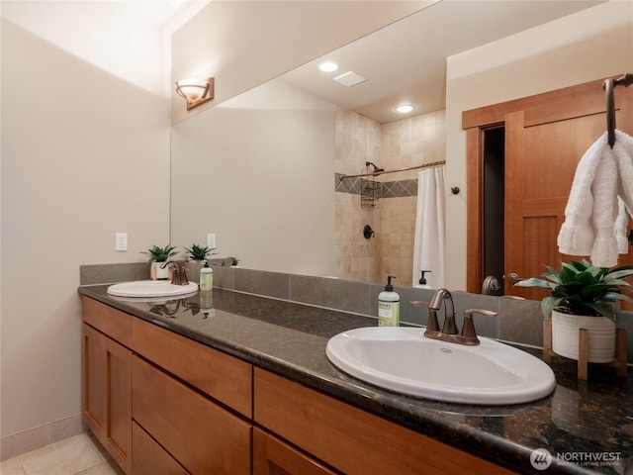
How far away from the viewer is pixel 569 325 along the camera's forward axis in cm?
81

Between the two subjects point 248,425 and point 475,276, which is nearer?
point 248,425

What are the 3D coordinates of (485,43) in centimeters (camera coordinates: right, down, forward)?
(52, -60, 111)

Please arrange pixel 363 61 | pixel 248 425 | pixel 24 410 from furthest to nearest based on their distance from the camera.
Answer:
1. pixel 24 410
2. pixel 363 61
3. pixel 248 425

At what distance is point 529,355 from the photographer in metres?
0.84

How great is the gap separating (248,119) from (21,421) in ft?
6.61

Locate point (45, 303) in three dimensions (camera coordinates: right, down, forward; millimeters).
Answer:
(-1481, 360, 1960)

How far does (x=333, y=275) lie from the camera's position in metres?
1.51

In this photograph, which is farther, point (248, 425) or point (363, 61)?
point (363, 61)

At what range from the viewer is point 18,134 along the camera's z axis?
1845mm

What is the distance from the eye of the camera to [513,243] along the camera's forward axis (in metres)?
1.04

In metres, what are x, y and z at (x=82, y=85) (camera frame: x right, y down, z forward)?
(-1.36, -0.88, 2.08)

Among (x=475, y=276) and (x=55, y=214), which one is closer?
(x=475, y=276)

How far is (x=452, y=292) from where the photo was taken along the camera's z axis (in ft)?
3.82

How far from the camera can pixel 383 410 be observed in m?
0.66

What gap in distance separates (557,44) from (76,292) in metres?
2.47

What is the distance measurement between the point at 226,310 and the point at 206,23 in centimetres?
183

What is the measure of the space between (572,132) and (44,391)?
2.65 metres

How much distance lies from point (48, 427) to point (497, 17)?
2.79 meters

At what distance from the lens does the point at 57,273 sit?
78.3 inches

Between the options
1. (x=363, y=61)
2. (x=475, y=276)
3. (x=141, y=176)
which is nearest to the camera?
(x=475, y=276)

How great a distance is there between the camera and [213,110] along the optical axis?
7.25 ft

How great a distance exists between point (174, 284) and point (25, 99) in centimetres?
123
